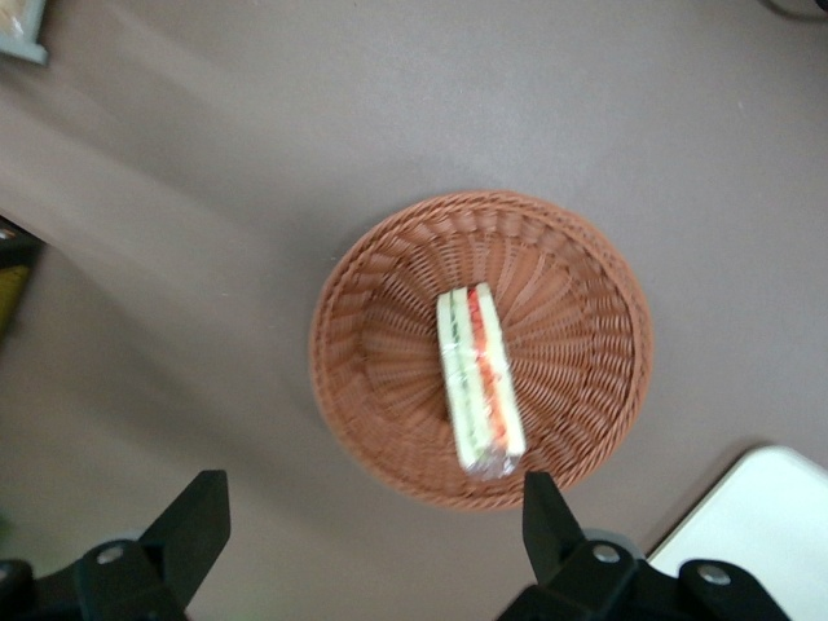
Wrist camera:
The real-world distance between the tray at x=762, y=519 and the basket at x=375, y=388 is approximately 0.43 m.
As far as I can tell, the sandwich at x=479, y=379 is 0.40 m from the camera.
The estimated length of the sandwich at x=479, y=379 is 0.16 m.
In reality, the sandwich at x=479, y=379 is 0.05 m wide.
